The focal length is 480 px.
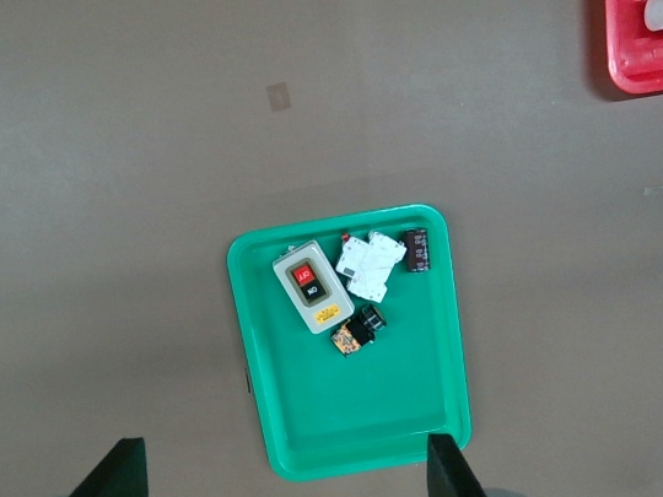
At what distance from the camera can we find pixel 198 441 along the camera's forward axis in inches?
24.62

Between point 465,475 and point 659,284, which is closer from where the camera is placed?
point 465,475

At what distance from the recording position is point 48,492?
628mm

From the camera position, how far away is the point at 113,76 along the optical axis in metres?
0.551

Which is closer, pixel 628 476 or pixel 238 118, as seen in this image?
pixel 238 118

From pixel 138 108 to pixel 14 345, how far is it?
34.5 centimetres

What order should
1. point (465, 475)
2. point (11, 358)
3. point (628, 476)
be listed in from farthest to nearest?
point (628, 476) > point (11, 358) > point (465, 475)

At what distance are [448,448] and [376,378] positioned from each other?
499 millimetres

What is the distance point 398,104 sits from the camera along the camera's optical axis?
569 millimetres

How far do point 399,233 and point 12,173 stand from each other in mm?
474

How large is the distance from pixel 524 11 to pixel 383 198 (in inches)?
10.48

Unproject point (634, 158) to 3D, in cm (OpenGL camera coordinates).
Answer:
(37.0, 10.9, -59.1)

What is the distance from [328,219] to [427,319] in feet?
0.597

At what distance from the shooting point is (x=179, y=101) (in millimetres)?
558

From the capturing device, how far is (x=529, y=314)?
0.616 meters

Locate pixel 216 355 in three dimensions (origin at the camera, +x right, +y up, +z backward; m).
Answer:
(-0.149, -0.139, -0.608)

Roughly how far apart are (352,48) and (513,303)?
0.372 meters

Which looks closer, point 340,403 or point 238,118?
point 238,118

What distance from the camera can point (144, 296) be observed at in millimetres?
592

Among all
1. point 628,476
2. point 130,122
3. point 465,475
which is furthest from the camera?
point 628,476

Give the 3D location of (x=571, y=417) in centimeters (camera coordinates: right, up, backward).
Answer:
(32.6, -23.0, -64.2)

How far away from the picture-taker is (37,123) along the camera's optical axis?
555 mm

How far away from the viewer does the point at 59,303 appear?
589 mm
